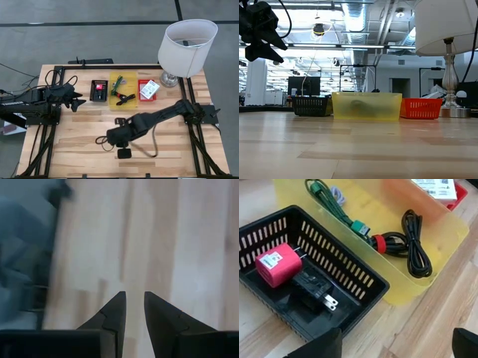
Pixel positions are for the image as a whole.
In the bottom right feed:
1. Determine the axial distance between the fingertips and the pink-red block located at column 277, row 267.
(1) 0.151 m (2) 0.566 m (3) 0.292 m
1
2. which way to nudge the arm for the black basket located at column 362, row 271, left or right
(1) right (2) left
2
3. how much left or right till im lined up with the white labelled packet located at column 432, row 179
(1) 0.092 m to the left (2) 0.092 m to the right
2
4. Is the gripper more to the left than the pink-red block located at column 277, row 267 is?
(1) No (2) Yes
1
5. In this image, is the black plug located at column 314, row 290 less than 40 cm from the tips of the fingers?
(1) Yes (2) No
1
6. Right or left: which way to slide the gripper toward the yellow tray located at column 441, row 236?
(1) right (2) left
1
